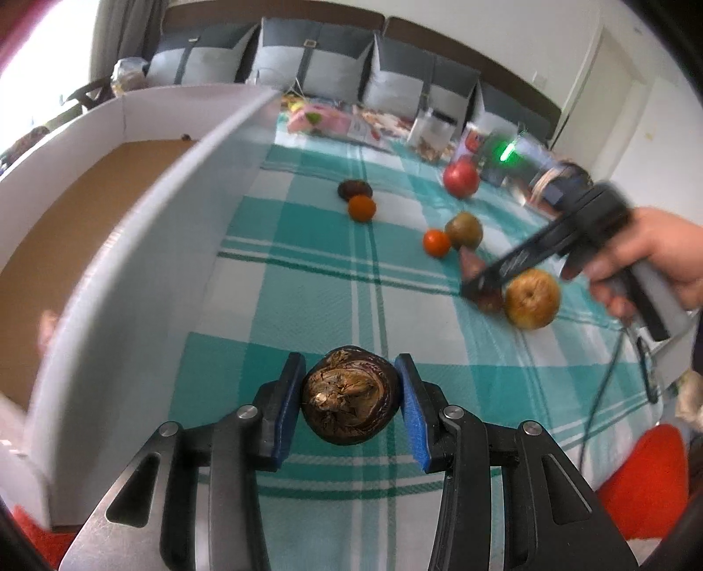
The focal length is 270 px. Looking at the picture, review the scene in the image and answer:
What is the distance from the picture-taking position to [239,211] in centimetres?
26.0

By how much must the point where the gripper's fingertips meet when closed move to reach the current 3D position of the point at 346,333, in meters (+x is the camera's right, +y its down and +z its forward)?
(-0.001, -0.003, 0.072)

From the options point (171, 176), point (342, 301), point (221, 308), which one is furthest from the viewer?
point (342, 301)

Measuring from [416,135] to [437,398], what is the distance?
1.852 feet

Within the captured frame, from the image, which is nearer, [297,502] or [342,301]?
[297,502]

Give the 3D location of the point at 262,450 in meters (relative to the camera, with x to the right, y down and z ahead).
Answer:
(-0.023, 0.043, 0.062)

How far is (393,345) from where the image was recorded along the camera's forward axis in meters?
0.206

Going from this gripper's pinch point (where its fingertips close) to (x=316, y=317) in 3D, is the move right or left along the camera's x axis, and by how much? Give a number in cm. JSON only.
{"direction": "left", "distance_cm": 2.4}

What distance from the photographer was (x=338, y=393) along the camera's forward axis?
0.293 ft

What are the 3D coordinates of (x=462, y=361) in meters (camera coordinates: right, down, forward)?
(0.097, 0.060, 0.211)

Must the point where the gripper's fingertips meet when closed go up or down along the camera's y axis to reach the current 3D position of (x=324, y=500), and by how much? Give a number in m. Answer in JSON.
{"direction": "down", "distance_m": 0.087}

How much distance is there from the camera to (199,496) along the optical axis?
0.087m

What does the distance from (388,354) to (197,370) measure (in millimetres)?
137

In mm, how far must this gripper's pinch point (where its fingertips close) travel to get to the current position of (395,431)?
73

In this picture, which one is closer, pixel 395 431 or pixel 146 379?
pixel 146 379

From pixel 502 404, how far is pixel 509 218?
411 mm

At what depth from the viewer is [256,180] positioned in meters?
0.306

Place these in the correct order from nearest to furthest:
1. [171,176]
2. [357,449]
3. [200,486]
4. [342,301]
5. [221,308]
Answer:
[200,486], [171,176], [357,449], [221,308], [342,301]

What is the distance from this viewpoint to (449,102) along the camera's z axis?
1051 millimetres

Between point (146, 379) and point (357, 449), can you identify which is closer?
point (146, 379)

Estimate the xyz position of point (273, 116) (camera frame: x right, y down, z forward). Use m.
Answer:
(-0.106, -0.248, 0.320)

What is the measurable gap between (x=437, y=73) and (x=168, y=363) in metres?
1.483

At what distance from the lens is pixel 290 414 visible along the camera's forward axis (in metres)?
0.080

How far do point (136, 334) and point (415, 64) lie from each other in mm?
1447

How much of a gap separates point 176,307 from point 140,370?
5.2 centimetres

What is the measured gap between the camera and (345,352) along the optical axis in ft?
0.350

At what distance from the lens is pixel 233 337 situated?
17.5cm
